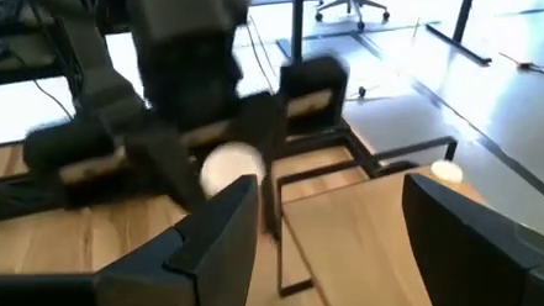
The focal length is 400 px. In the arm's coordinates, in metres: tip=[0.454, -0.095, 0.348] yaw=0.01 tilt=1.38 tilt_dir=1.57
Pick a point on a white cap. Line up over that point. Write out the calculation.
White cap: pixel (234, 159)
Spot straight below the gripper: below the image
Offset right in the image ≈ -0.042 m
Offset up in the image ≈ 0.087 m
Image right, in the arm's axes = (cos(yaw), sin(yaw)) = (cos(0.01), sin(0.01)) = (1.000, 0.010)
Image up, in the arm's axes = (-sin(yaw), cos(yaw)) = (-0.010, 1.000)
Move = offset right * image right + offset up * image up = -0.042 * (1.000, 0.010) + 0.087 * (-0.010, 1.000) = (-0.043, 0.087) m
Target = tip + move = (0.454, -0.095) + (-0.043, 0.087) = (0.411, -0.008) m
Distance to move = sqrt((-0.043)^2 + 0.087^2) = 0.097 m
Lined up already (within 0.02 m)? 0.097 >= 0.02, so no
